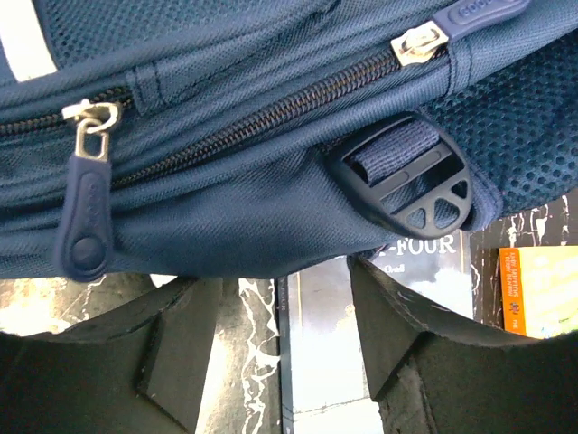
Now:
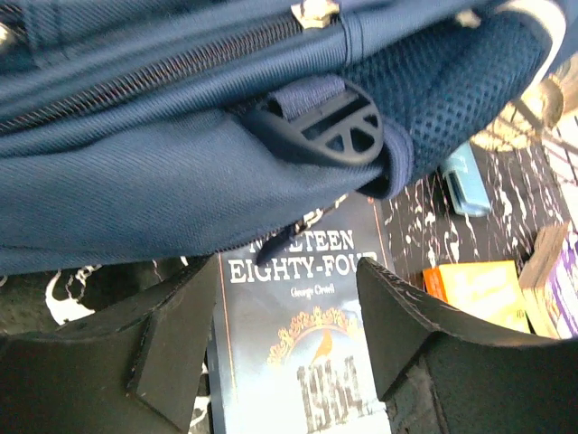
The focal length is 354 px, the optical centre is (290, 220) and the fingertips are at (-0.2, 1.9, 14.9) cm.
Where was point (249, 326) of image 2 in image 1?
[319, 301]
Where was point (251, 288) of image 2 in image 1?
[324, 267]
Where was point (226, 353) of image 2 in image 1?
[296, 323]
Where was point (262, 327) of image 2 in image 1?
[330, 302]
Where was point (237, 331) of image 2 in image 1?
[307, 304]
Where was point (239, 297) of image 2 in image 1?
[313, 275]
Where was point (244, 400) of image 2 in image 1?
[308, 360]
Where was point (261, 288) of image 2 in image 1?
[333, 267]
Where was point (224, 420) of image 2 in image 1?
[291, 378]
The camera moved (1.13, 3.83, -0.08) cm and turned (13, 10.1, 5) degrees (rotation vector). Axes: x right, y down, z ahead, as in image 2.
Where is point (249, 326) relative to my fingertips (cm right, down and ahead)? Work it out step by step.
Same point in image 1: (319, 301)
Lens distortion: small
With the camera's turn undone = (319, 301) rotated by (-13, -10.1, -5) degrees = (267, 391)
Parallax in y = 391 - 326 = 65 px
Pixels from centre = 391 - 220 = 171 px
Depth = (focal length * move down - pixels from centre * move ahead) / parallax = (354 * 3.83 - 171 * (-0.08)) / 65 = (1355.82 - (-13.68)) / 65 = 1369.5 / 65 = 21.1 cm
Right of the camera = (x - centre x) * depth / focal length = (249 - 290) * 21.1 / 354 = -2.4 cm
Down from the camera = (y - centre y) * depth / focal length = (326 - 220) * 21.1 / 354 = 6.3 cm
From the fingertips = (right, down, depth) - fingertips = (-2.4, 6.3, 21.1) - (-0.2, 1.9, 14.9) = (-2.2, 4.4, 6.2) cm
Between the fingers? no
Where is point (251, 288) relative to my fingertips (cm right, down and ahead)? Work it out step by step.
Same point in image 1: (324, 267)
Lens distortion: small
With the camera's turn undone = (324, 267) rotated by (-13, -10.1, -5) degrees = (269, 352)
Parallax in y = 352 - 288 = 64 px
Pixels from centre = 352 - 220 = 132 px
Depth = (focal length * move down - pixels from centre * move ahead) / parallax = (354 * 3.83 - 132 * (-0.08)) / 64 = (1355.82 - (-10.56)) / 64 = 1366.38 / 64 = 21.3 cm
Right of the camera = (x - centre x) * depth / focal length = (251 - 290) * 21.3 / 354 = -2.3 cm
Down from the camera = (y - centre y) * depth / focal length = (288 - 220) * 21.3 / 354 = 4.1 cm
From the fingertips = (right, down, depth) - fingertips = (-2.3, 4.1, 21.3) - (-0.2, 1.9, 14.9) = (-2.1, 2.2, 6.4) cm
Between the fingers? no
